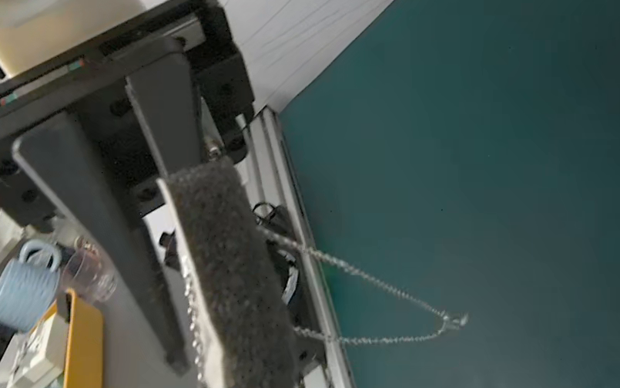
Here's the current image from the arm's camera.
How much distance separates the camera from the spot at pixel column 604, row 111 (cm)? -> 42.9 centimeters
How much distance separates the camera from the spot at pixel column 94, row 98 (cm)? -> 15.2 centimeters
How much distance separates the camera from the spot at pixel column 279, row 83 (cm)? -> 74.3 centimeters
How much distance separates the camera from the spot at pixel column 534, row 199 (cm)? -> 43.1 centimeters
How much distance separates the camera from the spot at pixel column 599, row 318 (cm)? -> 36.6 centimeters
